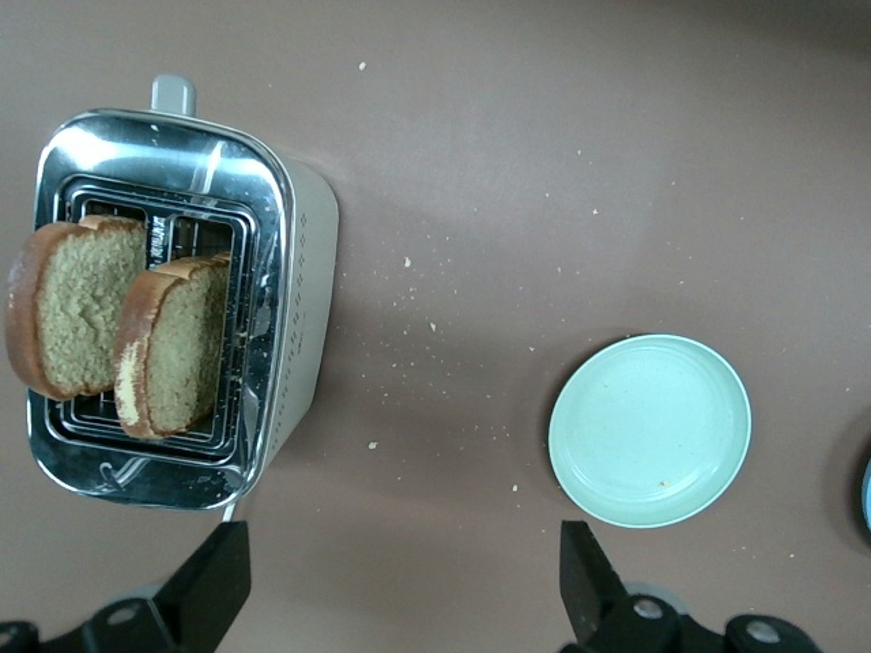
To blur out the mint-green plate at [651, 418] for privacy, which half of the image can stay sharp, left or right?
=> left
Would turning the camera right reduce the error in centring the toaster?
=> no
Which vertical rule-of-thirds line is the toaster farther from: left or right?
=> right
